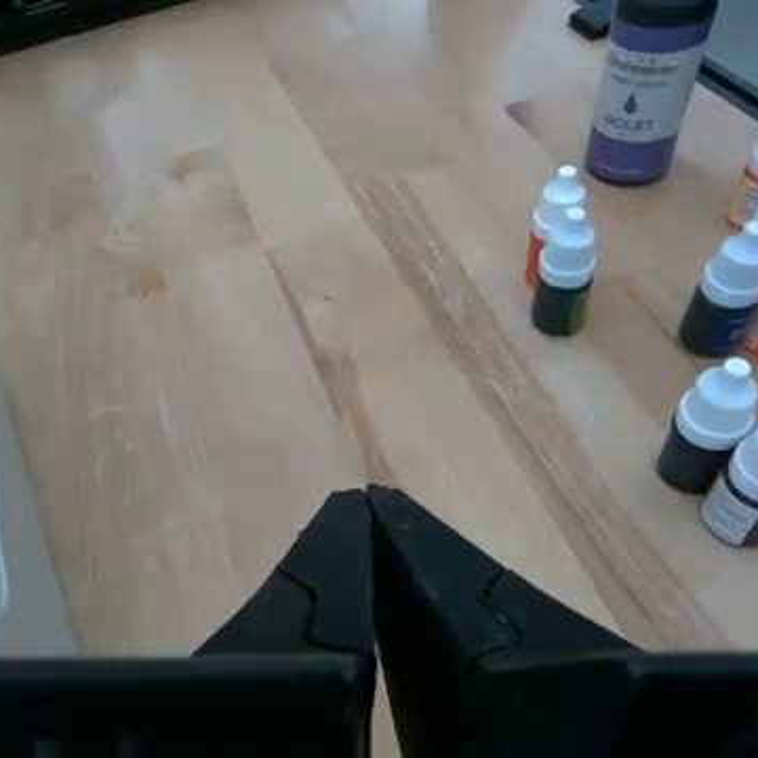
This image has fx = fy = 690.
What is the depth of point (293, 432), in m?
0.238
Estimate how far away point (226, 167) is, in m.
0.350
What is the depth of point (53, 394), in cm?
26.8
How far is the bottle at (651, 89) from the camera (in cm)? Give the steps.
Physical size ≈ 3.3 cm
Opposite edges: (602, 79), (689, 97)
Apparent size = √((689 − 602)² + (97 − 79)²) = 89 px
Depth = focal length × physical size / apparent size = 690 × 3.3 / 89 = 25.6 cm
